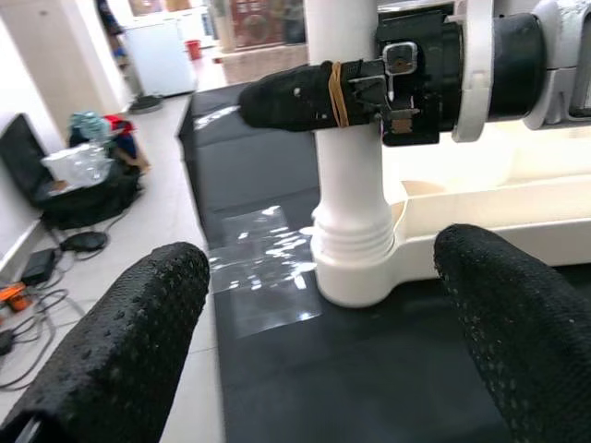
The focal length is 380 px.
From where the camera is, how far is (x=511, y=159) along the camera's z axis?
33.9cm

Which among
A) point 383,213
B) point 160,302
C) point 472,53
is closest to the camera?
point 160,302

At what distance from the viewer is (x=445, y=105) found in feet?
0.585

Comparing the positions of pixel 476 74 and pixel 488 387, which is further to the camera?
pixel 476 74

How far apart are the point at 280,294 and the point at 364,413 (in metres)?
0.100

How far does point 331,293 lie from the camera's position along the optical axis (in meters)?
0.249

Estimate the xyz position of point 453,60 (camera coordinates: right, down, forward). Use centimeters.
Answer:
(6.8, -7.2, 17.0)

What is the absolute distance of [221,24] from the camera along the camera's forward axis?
128.4 centimetres

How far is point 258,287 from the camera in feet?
0.893

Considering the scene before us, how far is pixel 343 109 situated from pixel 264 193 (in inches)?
8.77

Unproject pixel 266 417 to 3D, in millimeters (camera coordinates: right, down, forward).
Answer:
(-18, 99, 188)

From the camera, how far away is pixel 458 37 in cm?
16.9

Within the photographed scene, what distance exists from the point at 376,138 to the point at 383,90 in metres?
0.036

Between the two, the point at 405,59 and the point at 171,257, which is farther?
the point at 405,59

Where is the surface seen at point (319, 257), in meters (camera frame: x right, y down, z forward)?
(0.011, 0.024, 0.247)

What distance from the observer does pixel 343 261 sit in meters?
0.237

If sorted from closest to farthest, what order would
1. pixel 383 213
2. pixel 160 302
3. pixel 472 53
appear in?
pixel 160 302, pixel 472 53, pixel 383 213

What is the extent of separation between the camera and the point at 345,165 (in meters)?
0.209

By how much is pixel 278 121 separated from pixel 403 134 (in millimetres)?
65

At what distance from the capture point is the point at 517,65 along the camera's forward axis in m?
0.168

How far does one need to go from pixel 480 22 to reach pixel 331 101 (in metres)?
0.072

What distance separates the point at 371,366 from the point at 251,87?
0.166 meters

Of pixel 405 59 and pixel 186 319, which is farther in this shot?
pixel 405 59
